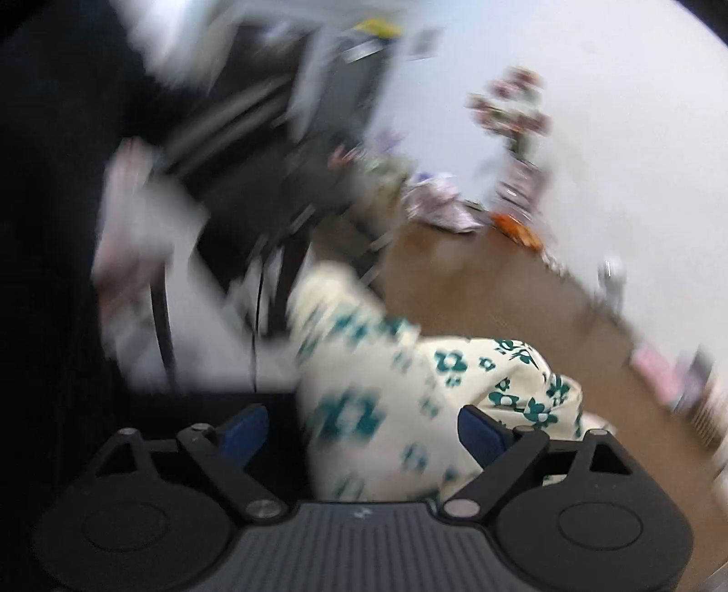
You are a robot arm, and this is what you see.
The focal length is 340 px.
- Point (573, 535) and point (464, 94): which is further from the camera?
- point (464, 94)
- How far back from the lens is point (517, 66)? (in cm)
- 108cm
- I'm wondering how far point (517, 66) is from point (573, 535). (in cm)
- 174cm
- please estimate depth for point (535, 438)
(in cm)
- 8cm
